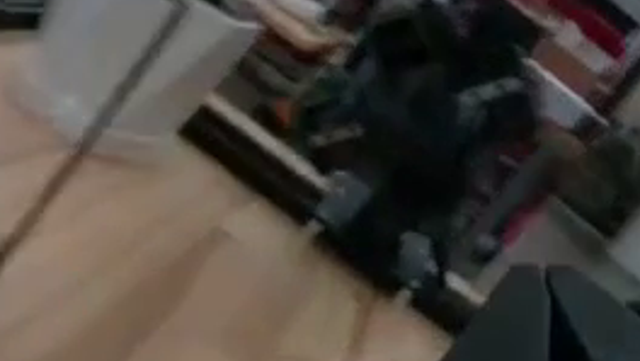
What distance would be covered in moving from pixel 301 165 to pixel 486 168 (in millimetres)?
227

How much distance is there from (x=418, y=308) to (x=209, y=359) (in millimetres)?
325

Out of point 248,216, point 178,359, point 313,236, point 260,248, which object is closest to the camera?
point 178,359

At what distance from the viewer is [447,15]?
59.7cm

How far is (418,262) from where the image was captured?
0.772 metres

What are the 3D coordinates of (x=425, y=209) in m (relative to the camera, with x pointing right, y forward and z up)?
(0.103, 0.752, -0.028)

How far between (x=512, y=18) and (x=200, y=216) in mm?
293

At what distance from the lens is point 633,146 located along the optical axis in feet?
15.766

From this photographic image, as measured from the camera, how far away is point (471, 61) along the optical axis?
0.594m

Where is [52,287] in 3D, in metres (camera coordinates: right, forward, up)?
(-0.138, 0.452, -0.057)

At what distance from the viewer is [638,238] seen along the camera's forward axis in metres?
4.846

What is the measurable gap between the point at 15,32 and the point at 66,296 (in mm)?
348

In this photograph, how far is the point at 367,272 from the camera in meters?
0.763

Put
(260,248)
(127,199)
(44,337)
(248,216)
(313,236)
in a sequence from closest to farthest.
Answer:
(44,337)
(127,199)
(260,248)
(248,216)
(313,236)

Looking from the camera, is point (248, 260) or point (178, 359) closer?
point (178, 359)

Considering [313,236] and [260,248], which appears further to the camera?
[313,236]

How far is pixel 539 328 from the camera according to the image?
0.266 ft

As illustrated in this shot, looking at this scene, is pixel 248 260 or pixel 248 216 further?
pixel 248 216

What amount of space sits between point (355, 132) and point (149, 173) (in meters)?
0.166

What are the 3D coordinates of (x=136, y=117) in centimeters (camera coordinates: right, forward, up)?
(-13.2, 62.2, 4.7)

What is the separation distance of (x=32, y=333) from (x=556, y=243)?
479.5 cm

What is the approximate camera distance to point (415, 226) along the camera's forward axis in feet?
2.495

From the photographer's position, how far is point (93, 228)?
1.729ft
